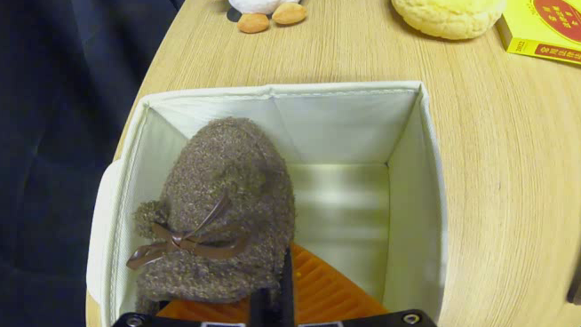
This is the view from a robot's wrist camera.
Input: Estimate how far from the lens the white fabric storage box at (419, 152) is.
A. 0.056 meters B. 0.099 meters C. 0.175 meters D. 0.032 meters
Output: C. 0.175 meters
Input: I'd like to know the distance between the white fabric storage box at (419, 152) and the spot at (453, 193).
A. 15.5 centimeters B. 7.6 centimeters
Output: A. 15.5 centimeters
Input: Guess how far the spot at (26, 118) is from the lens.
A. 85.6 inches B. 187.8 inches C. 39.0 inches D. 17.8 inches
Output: D. 17.8 inches
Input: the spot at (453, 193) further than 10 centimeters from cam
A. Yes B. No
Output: A. Yes
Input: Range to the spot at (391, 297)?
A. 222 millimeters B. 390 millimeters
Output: A. 222 millimeters
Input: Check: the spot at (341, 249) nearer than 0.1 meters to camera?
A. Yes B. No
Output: B. No
